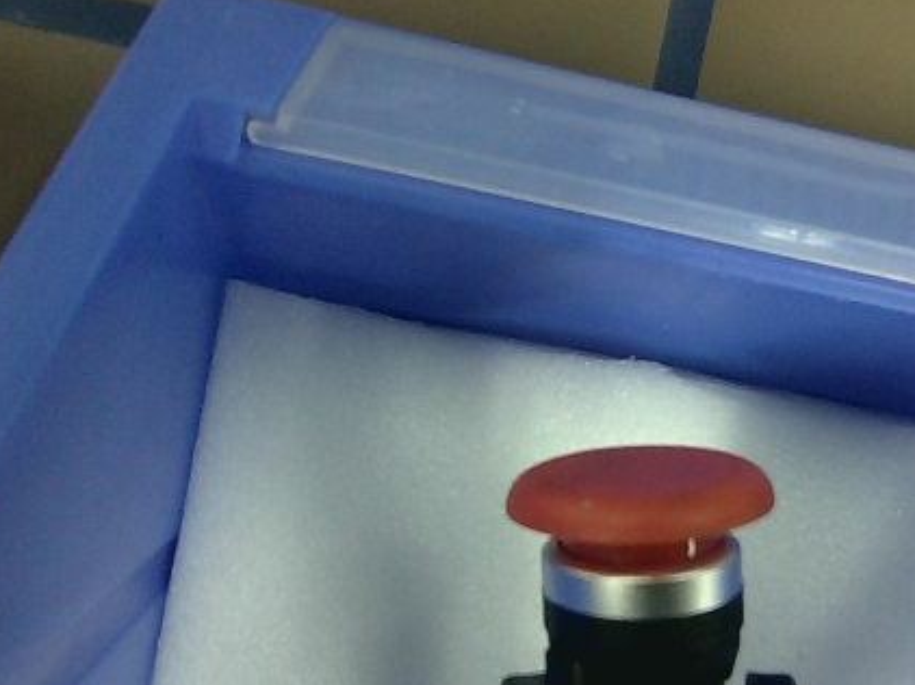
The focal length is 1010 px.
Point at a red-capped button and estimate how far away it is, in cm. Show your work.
Pixel: (634, 503)
Edge pixels: (508, 508), (770, 508)
Span in pixels = 770 − 508 = 262 px
Actual span ≈ 3.7 cm
Distance = focal length × actual span ÷ span in pixels = 1010 × 3.7 ÷ 262 = 14.3 cm
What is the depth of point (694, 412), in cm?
20.4
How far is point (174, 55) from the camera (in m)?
0.16
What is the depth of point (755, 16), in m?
0.23
